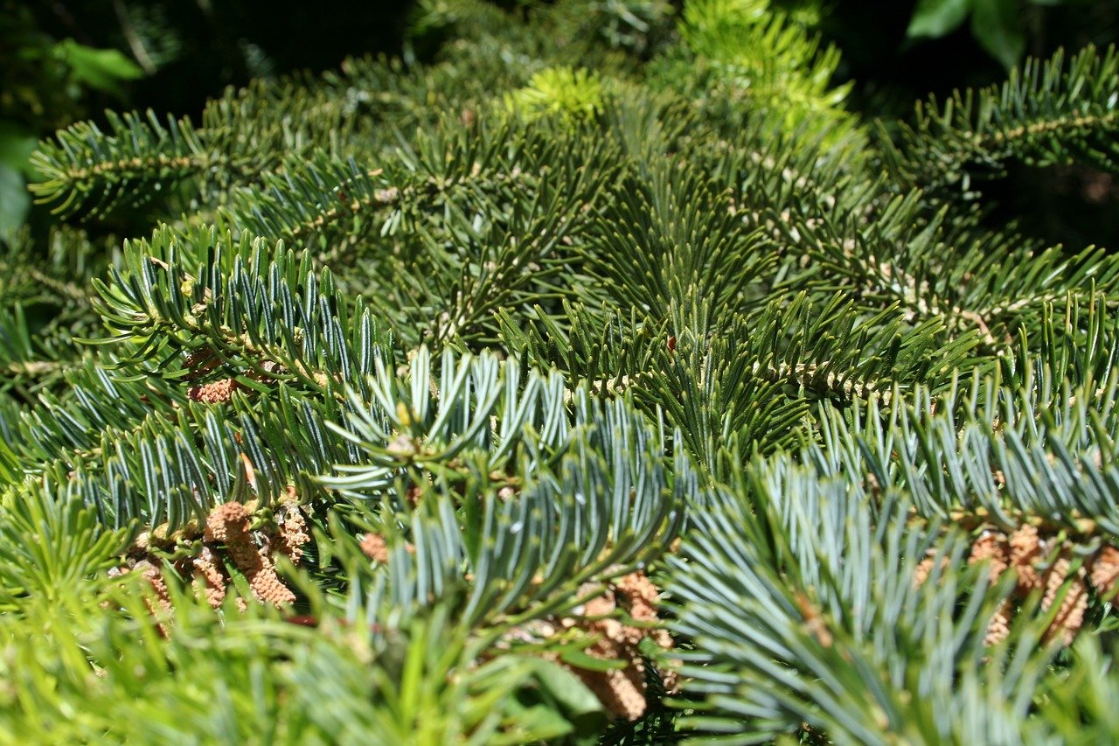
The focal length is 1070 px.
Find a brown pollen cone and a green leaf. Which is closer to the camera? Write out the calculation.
Brown pollen cone: at (246, 553), depth ~ 23.5 cm
Green leaf: at (98, 65), depth ~ 59.6 cm
Comparison: 23.5 < 59.6
Closer: brown pollen cone
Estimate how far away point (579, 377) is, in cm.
25.5
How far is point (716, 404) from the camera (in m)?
0.247
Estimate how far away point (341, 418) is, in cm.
24.0
